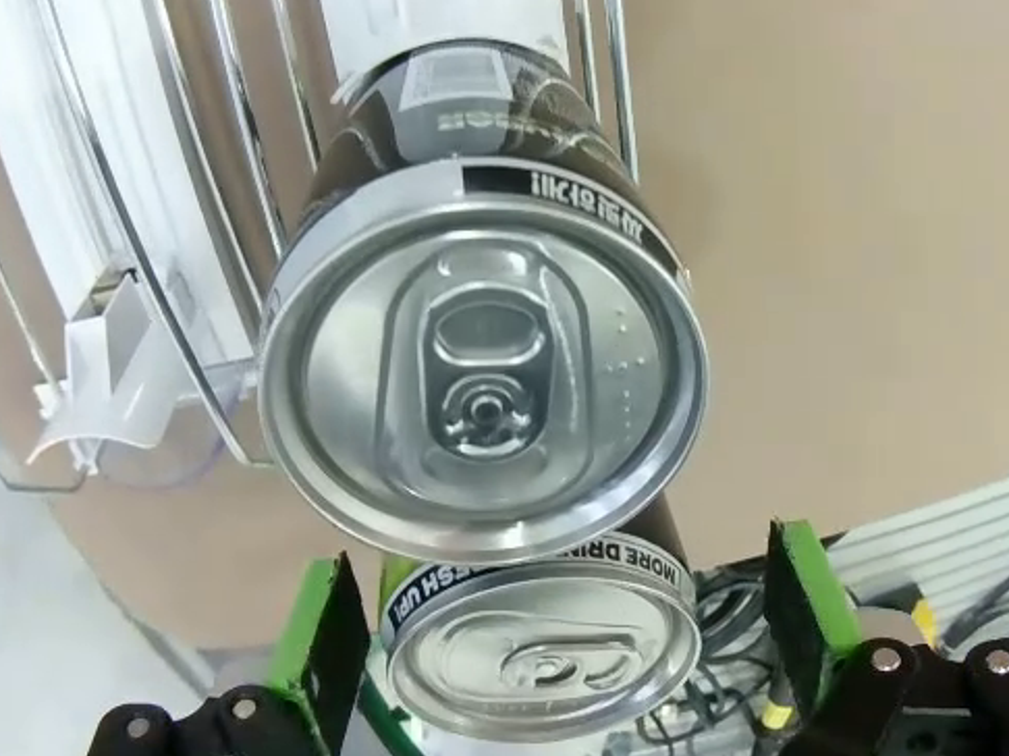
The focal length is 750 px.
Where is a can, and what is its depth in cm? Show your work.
Position in the image: (484, 364)
Opposite edges: (266, 436), (645, 207)
Span in pixels = √((645 − 266)² + (436 − 207)²) = 443 px
Physical span ≈ 5.5 cm
Distance = focal length × physical span / span in pixels = 750 × 5.5 / 443 = 9.3 cm
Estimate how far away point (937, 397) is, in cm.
30.3
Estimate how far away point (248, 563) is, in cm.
31.1
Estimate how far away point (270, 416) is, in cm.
9.0
